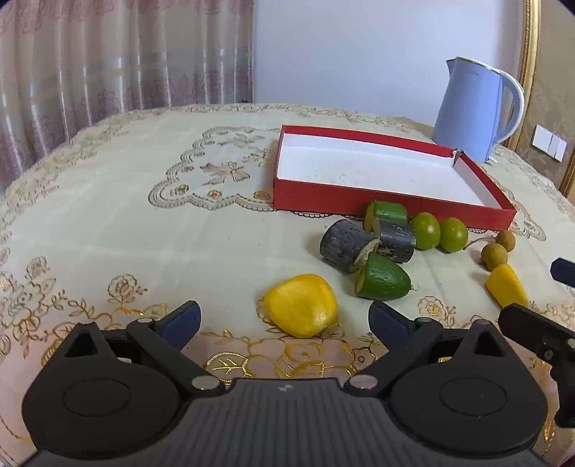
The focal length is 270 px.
1. For this image, determine the depth of the spot at (461,126).
Options: 70.6 cm | 30.1 cm | 46.1 cm | 19.6 cm
46.1 cm
2. what is distance between the light blue kettle at (475,111) and the cream embroidered cloth at (143,222)
Options: 29.4 cm | 138.6 cm | 63.8 cm
63.8 cm
3. nearer the camera? the cream embroidered cloth at (143,222) or the spot at (386,129)
Options: the spot at (386,129) | the cream embroidered cloth at (143,222)
the cream embroidered cloth at (143,222)
4. What's the range from the camera to the shallow red box at (347,196)?
Options: 25.4 cm | 98.8 cm | 50.1 cm
25.4 cm
5. Say the depth of the spot at (208,73).
Options: 157.0 cm | 105.2 cm | 234.5 cm
105.2 cm
6. Say the depth of the spot at (311,294).
Options: 16.3 cm | 33.1 cm | 47.0 cm | 23.2 cm
16.3 cm
7. How do the spot at (265,242) and the light blue kettle at (475,111) compare, which is closer to the camera?
Options: the light blue kettle at (475,111) | the spot at (265,242)
the spot at (265,242)
